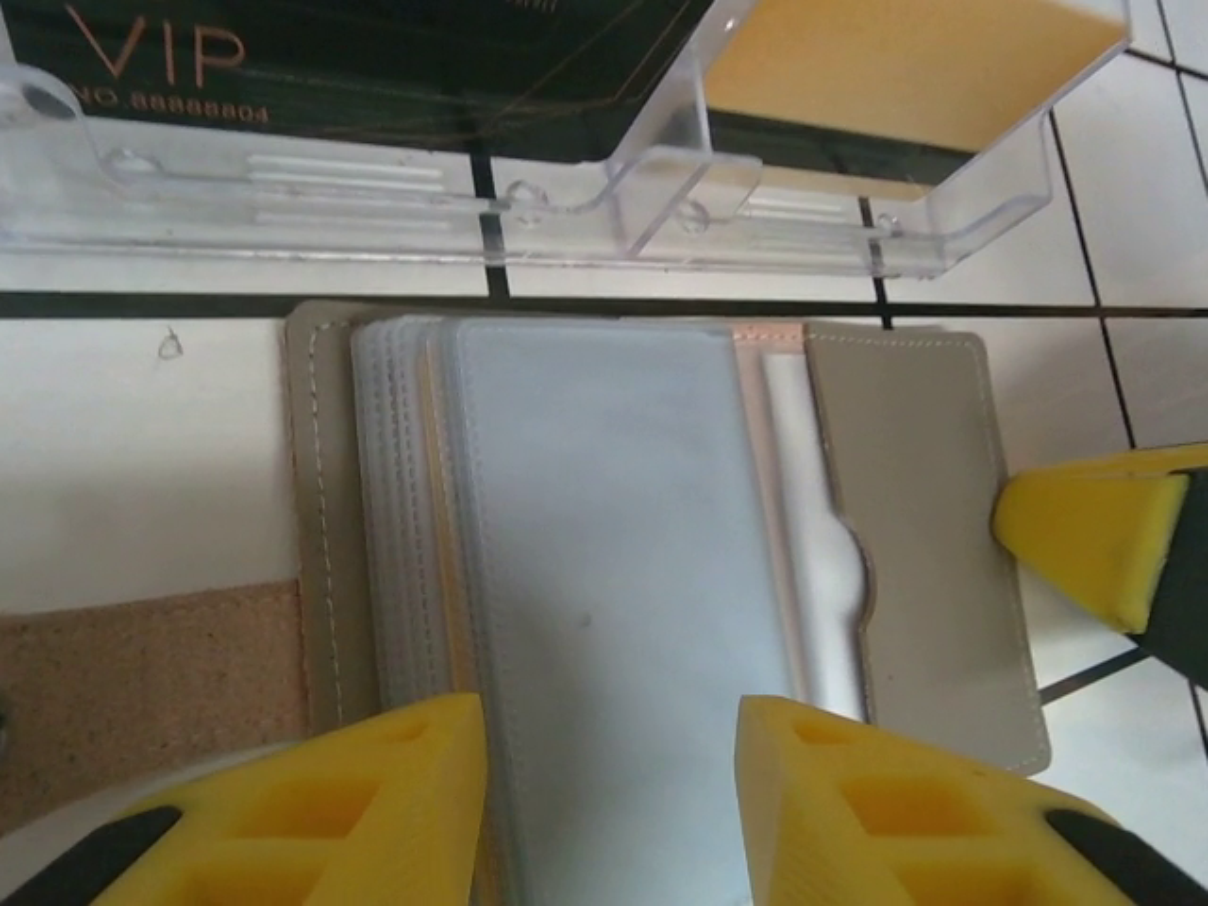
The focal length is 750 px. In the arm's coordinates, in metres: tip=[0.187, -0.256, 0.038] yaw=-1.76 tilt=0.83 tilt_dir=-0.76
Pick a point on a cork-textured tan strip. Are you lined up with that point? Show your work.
Cork-textured tan strip: at (153, 701)
Spot straight below the gripper: (557, 716)
Gap right in the picture ≈ -0.051 m
Gap up in the picture ≈ 0.004 m
Picture right, in the arm's axes = (cos(yaw), sin(yaw)) = (cos(-1.76), sin(-1.76)) = (-0.188, -0.982)
Picture up, in the arm's axes = (-sin(yaw), cos(yaw)) = (0.982, -0.188)
Move = gap right * picture right + gap up * picture up = -0.051 * (-0.188, -0.982) + 0.004 * (0.982, -0.188) = (0.014, 0.049) m
Goal = tip + move = (0.187, -0.256) + (0.014, 0.049) = (0.201, -0.207) m
Length of the move = sqrt(0.014^2 + 0.049^2) = 0.051 m
Lined up (within 0.02 m)? 0.051 >= 0.02, so no
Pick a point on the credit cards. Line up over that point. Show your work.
Credit cards: at (380, 65)
Spot straight below the gripper: (557, 716)
Gap right in the picture ≈ -0.031 m
Gap up in the picture ≈ 0.093 m
Picture right, in the arm's axes = (cos(yaw), sin(yaw)) = (cos(-1.76), sin(-1.76)) = (-0.188, -0.982)
Picture up, in the arm's axes = (-sin(yaw), cos(yaw)) = (0.982, -0.188)
Move = gap right * picture right + gap up * picture up = -0.031 * (-0.188, -0.982) + 0.093 * (0.982, -0.188) = (0.097, 0.013) m
Goal = tip + move = (0.187, -0.256) + (0.097, 0.013) = (0.284, -0.243) m
Length of the move = sqrt(0.097^2 + 0.013^2) = 0.098 m
Lined up before moving (within 0.02 m)? 0.098 >= 0.02, so no
